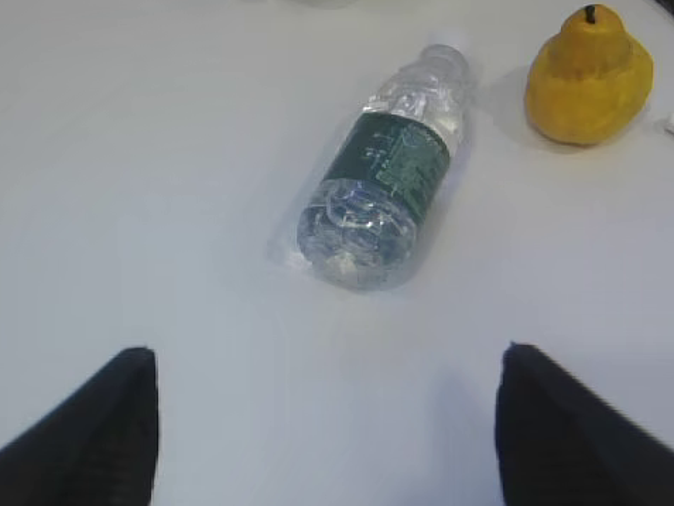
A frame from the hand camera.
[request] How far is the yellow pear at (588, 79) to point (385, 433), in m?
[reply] 0.221
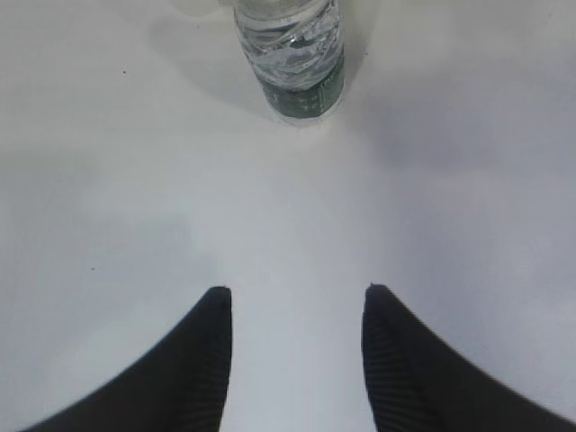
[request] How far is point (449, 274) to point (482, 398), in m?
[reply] 0.256
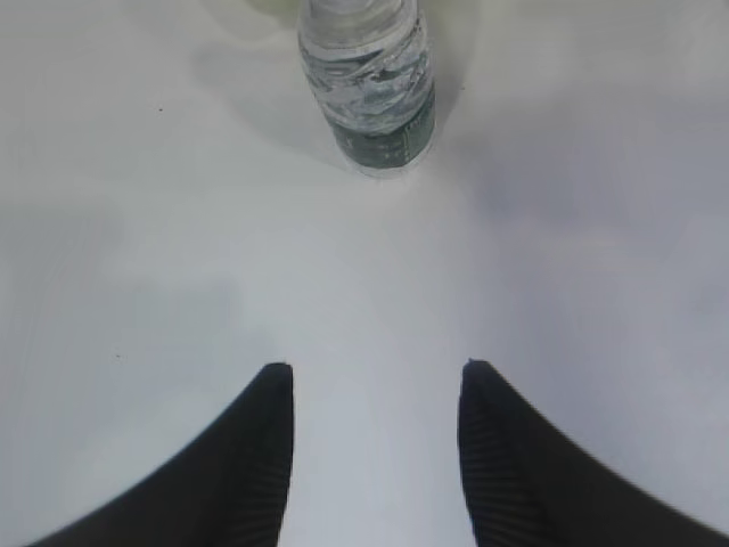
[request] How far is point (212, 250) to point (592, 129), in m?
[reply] 0.243
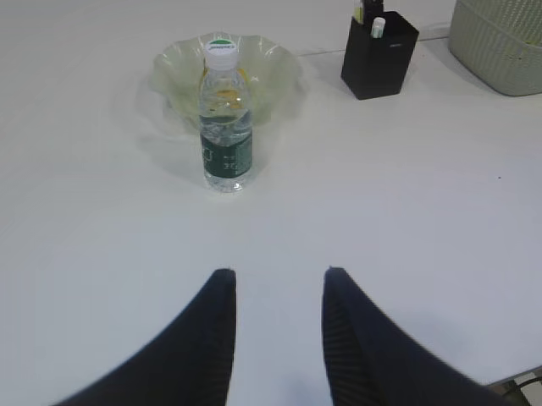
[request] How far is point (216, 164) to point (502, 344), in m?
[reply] 0.335
